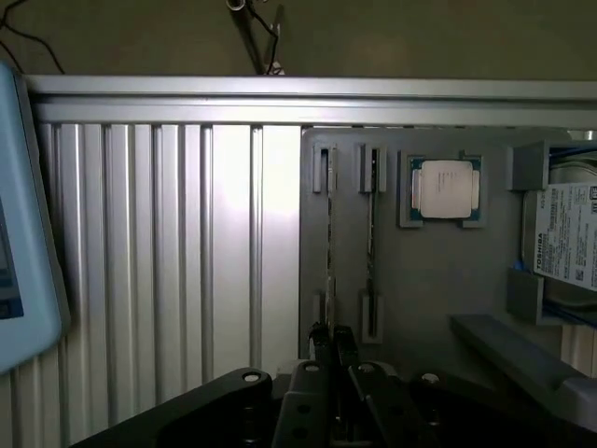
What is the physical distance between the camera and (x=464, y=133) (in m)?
0.278

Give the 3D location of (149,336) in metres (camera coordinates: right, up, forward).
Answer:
(-0.120, -0.088, 0.296)

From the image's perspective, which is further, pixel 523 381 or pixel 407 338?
pixel 407 338

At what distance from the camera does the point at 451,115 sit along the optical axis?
0.284 metres

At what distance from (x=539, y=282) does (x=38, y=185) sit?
357 mm

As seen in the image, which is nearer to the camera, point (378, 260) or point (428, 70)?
point (378, 260)

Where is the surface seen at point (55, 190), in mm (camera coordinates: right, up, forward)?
(-194, 30, 291)

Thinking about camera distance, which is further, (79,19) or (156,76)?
(79,19)

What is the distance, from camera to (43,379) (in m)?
0.300

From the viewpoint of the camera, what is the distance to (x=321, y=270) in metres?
0.283

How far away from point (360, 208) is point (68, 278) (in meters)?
0.240

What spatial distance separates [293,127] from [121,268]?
0.177m

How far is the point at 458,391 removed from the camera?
93mm

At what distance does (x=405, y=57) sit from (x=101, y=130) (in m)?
1.044

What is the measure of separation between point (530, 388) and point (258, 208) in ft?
0.679

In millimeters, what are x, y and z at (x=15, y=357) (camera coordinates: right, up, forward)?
(-201, -92, 258)

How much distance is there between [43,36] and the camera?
111.0 cm

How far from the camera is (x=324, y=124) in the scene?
28.6cm

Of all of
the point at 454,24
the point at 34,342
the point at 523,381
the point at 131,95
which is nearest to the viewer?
the point at 523,381

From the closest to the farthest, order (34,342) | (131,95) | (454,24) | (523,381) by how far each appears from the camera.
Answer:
(523,381)
(34,342)
(131,95)
(454,24)

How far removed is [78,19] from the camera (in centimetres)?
110.7

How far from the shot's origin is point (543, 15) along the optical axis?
109.8cm

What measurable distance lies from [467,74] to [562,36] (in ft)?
0.994
